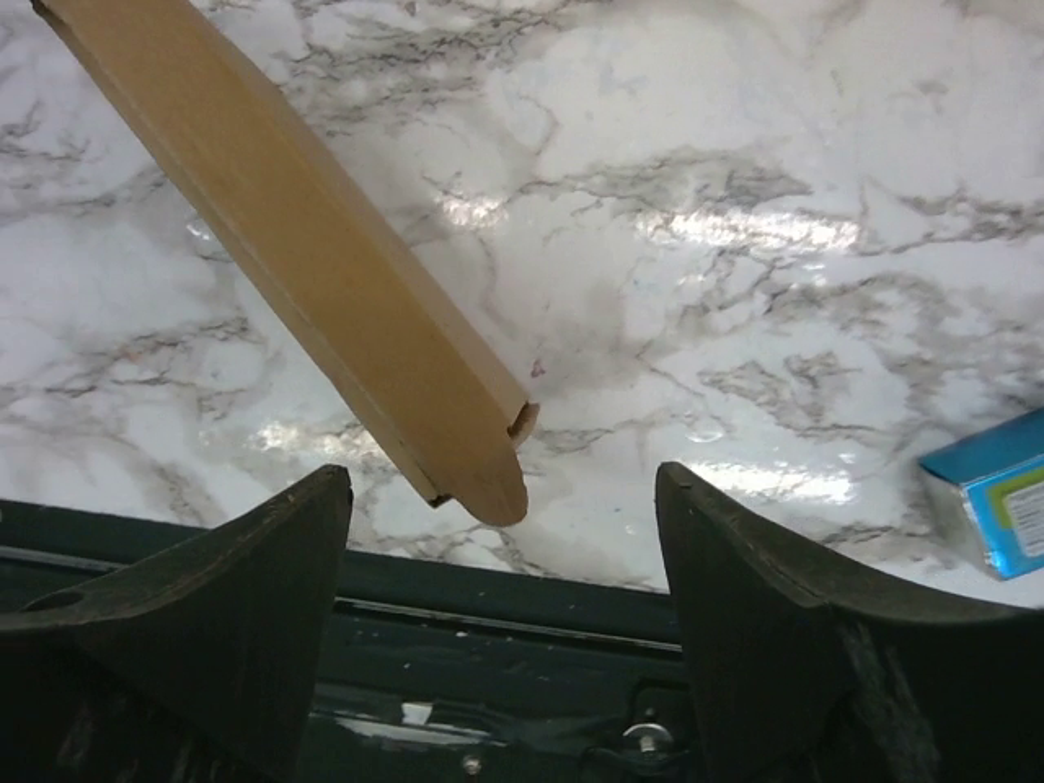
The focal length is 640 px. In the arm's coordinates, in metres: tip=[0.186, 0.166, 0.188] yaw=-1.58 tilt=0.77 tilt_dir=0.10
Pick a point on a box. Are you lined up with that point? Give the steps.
Box: at (418, 376)
Going straight down, the gripper lands at: (519, 449)
Offset right in the image: about -0.028 m
Offset up in the image: about 0.022 m
Image right, in the arm's axes = (cos(yaw), sin(yaw)) = (cos(-1.58), sin(-1.58)) = (-0.009, -1.000)
Image up, in the arm's axes = (-sin(yaw), cos(yaw)) = (1.000, -0.009)
Move = offset right * image right + offset up * image up = -0.028 * (-0.009, -1.000) + 0.022 * (1.000, -0.009) = (0.022, 0.028) m
Target = tip + move = (0.186, 0.166) + (0.022, 0.028) = (0.208, 0.194) m
Length of the move = sqrt(0.022^2 + 0.028^2) = 0.036 m
Lined up (within 0.02 m)? 0.036 >= 0.02, so no
